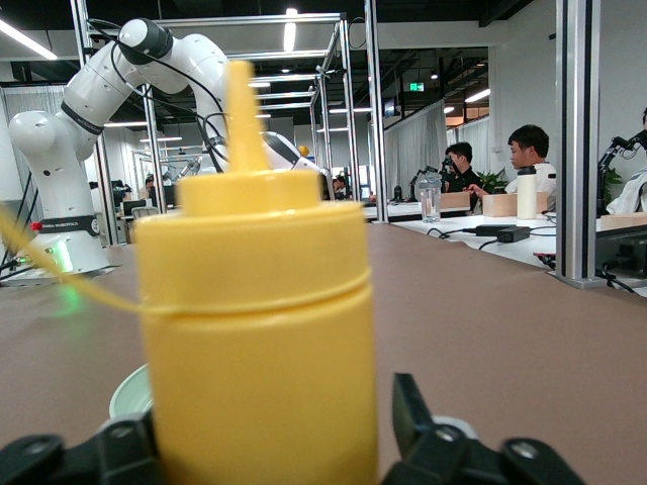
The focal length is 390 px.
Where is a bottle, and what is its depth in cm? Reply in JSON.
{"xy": [258, 333], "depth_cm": 7.9}
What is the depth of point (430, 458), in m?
0.097
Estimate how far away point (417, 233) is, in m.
1.283
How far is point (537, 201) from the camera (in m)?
1.568
